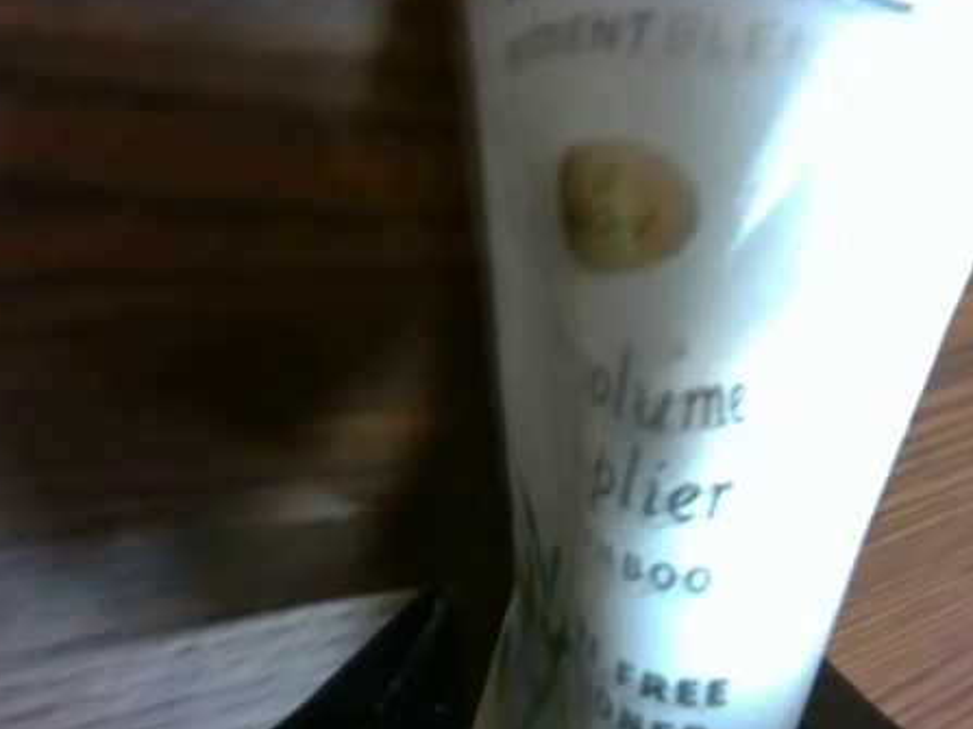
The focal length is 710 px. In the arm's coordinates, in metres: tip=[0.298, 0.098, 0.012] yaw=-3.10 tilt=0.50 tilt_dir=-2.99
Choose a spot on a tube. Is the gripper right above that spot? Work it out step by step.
Tube: at (754, 125)
Going straight down, the gripper lands at: (526, 543)
Error right in the image ≈ 0.001 m
Error up in the image ≈ 0.064 m
Image right, in the arm's axes = (cos(yaw), sin(yaw)) = (cos(-3.10), sin(-3.10)) = (-0.999, -0.042)
Image up, in the arm's axes = (-sin(yaw), cos(yaw)) = (0.042, -0.999)
Move = error right × image right + error up × image up = 0.001 × (-0.999, -0.042) + 0.064 × (0.042, -0.999) = (0.002, -0.064) m
Goal = tip + move = (0.298, 0.098) + (0.002, -0.064) = (0.300, 0.034) m
Length of the move = √(0.002² + (-0.064)²) = 0.064 m
Lined up (within 0.02 m)? 0.064 ≥ 0.02, so no
